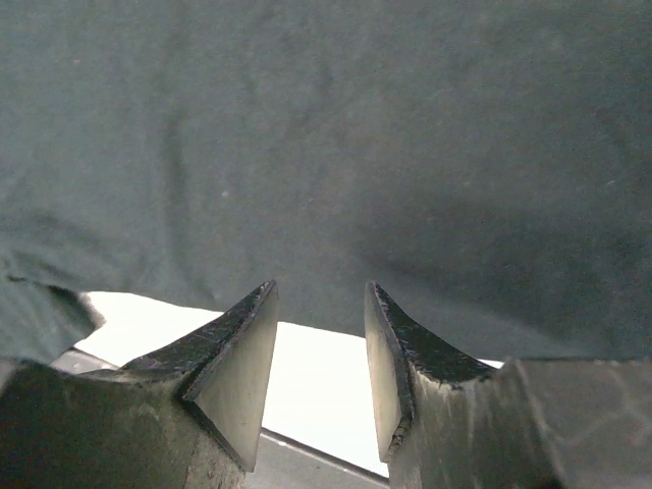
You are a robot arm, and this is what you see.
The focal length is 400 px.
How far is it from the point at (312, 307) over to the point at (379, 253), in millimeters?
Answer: About 49 mm
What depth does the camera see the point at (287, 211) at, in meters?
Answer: About 0.182 m
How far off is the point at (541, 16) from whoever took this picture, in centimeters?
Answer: About 12.0 cm
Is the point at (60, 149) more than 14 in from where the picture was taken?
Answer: No
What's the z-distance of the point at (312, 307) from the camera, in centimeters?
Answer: About 20.2 cm
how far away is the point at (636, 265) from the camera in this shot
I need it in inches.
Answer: About 5.6 in
